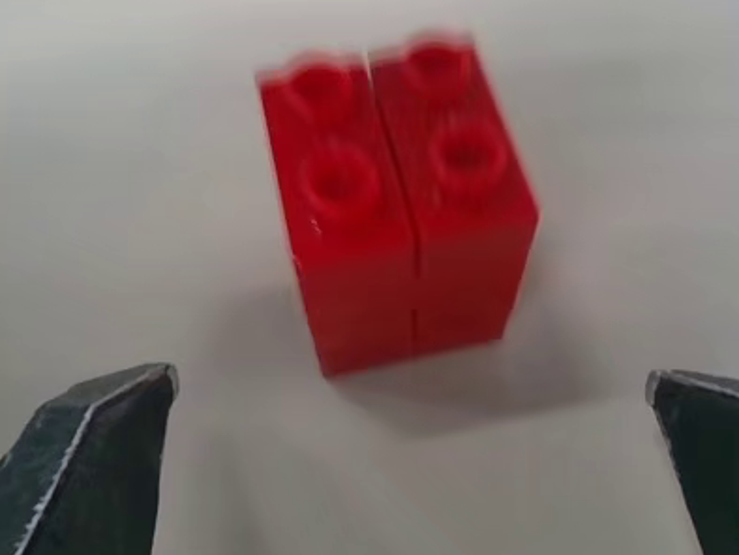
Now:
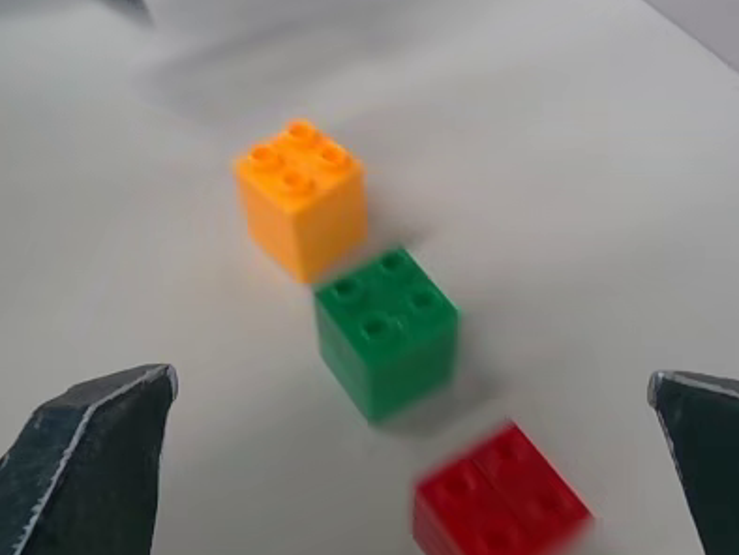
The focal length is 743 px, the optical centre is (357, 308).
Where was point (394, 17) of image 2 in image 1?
out of view
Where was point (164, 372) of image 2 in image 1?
on the gripper
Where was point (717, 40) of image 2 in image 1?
out of view
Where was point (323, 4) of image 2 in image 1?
out of view
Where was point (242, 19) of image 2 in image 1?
out of view
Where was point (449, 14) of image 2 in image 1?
out of view
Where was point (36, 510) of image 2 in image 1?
on the gripper
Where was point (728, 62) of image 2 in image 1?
out of view
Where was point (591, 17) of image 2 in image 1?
out of view
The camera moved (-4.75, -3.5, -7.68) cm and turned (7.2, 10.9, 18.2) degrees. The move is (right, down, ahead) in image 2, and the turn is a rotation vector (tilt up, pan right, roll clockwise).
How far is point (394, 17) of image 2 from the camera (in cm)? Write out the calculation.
In image 1: out of view, so can't triangulate
Depth by eye ≈ 33.0 cm
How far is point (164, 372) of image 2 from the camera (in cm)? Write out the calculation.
In image 1: it moves with the camera, so can't triangulate
Depth by eye ≈ 9.9 cm
